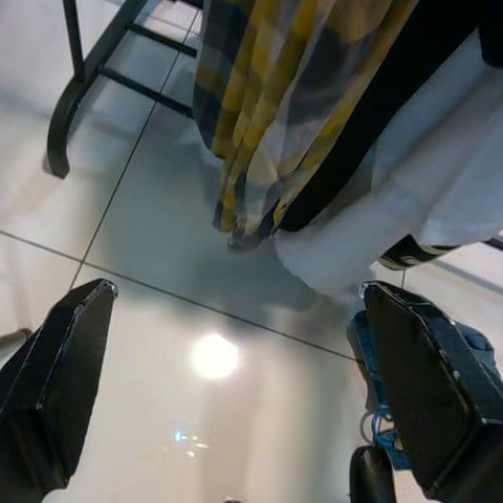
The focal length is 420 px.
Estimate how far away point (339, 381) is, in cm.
71.4
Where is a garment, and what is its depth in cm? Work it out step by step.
Location: (449, 173)
Endpoints: (379, 138), (482, 239)
Apparent size = √((482 − 379)² + (239 − 138)²) = 144 px
Real size ≈ 11.7 cm
Depth = focal length × real size ÷ apparent size = 420 × 11.7 ÷ 144 = 34.1 cm
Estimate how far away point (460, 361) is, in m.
0.073
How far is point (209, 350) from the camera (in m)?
0.697
